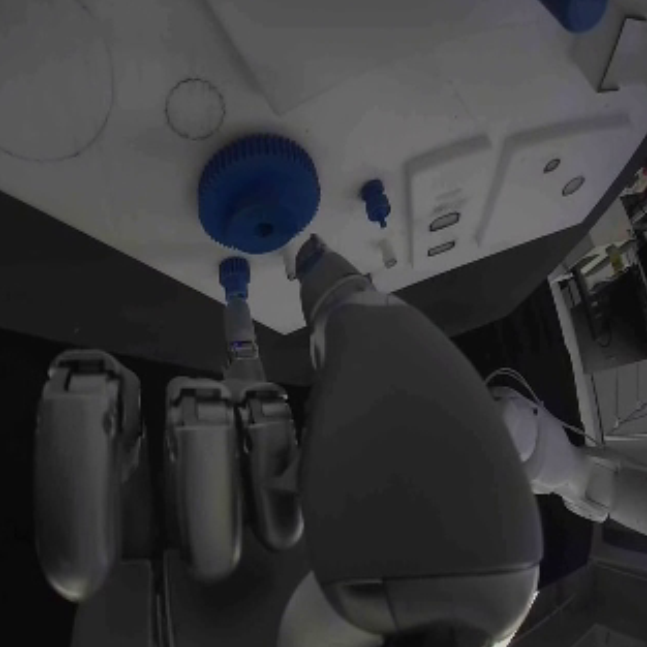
(1) I'd like the distance from the camera to the gear at (259, 191). I need it in cm. Answer in JSON.
Solution: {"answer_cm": 11.4}
(2) Pixel (275, 354) is less than 100 centimetres from camera, true? Answer in JSON.
Solution: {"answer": true}
(3) Estimate how far from the lens pixel (145, 201) is. I need it in cm. Answer in JSON.
Solution: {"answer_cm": 11.5}
(4) Find the distance between pixel (269, 350) and the camera. I need it in cm. Answer in JSON.
Solution: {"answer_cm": 38.2}
(5) Can you see whether pixel (453, 238) or pixel (197, 156) is farther from the camera? Answer in JSON.
Solution: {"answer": "pixel (453, 238)"}
(6) Let me know the depth of pixel (327, 141). I need it in cm. Answer in JSON.
Solution: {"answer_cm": 12.2}
(7) Looking at this photo, what's the depth of pixel (441, 302)? I need it in cm. Answer in JSON.
Solution: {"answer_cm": 39.6}
